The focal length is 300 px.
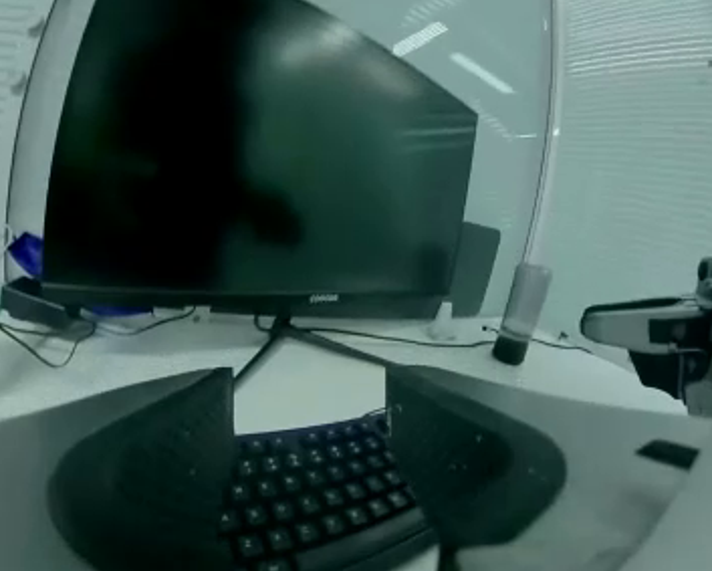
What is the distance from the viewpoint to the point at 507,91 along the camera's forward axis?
2.234 ft

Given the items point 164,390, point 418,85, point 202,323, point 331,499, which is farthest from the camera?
point 202,323

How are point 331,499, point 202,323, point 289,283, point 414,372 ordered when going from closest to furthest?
point 414,372 → point 331,499 → point 289,283 → point 202,323

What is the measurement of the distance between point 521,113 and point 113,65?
937 mm

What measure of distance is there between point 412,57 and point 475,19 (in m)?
0.264

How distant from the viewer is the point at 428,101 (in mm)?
418

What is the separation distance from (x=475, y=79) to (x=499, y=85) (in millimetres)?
101

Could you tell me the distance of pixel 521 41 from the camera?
660mm

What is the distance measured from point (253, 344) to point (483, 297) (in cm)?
61.7

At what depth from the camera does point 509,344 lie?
0.594 meters

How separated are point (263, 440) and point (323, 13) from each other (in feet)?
1.477

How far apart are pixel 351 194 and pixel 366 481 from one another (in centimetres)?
30.4

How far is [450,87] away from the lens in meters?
0.588

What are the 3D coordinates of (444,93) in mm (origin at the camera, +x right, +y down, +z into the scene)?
(157, -313, 440)

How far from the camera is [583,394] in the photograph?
20.87 inches

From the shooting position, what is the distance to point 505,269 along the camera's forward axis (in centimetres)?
88.4

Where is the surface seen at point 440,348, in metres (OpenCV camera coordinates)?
(0.166, 0.124, 0.604)

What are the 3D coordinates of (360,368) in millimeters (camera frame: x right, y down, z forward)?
(7, 124, 463)

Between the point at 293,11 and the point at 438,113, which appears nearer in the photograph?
the point at 293,11

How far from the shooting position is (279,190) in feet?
0.996

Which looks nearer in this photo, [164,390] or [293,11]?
[164,390]

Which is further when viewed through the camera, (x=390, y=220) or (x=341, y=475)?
(x=390, y=220)

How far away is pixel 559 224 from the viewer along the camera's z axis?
2.761ft
